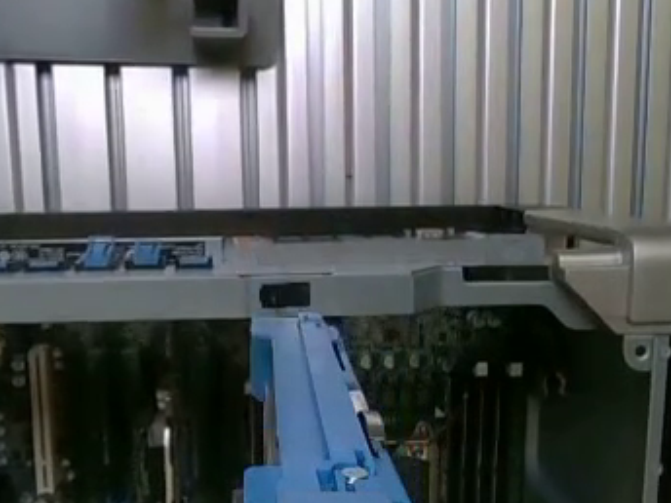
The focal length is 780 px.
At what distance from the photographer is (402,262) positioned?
0.338 metres

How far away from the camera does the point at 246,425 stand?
1.512 ft

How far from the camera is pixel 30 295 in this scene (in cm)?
28.4

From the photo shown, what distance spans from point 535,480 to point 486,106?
232mm

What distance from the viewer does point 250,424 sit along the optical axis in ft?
1.512

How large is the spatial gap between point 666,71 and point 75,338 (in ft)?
1.297

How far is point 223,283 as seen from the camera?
0.295m

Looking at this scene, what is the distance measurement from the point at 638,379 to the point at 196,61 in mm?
288

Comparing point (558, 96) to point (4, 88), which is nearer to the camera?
point (4, 88)

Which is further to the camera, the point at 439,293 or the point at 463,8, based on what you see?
the point at 463,8

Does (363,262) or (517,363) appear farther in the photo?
(517,363)

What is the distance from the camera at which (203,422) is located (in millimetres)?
456

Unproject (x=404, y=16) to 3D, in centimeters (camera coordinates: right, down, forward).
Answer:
(4.0, -14.0, 47.5)

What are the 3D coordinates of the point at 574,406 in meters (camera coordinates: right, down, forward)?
(0.129, 0.085, 0.431)

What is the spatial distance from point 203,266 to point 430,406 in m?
0.219

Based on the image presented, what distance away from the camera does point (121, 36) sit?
0.438 meters

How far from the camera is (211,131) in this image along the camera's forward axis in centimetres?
45.8

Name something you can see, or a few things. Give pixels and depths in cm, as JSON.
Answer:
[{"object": "disk", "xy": [324, 433], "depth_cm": 16.4}]
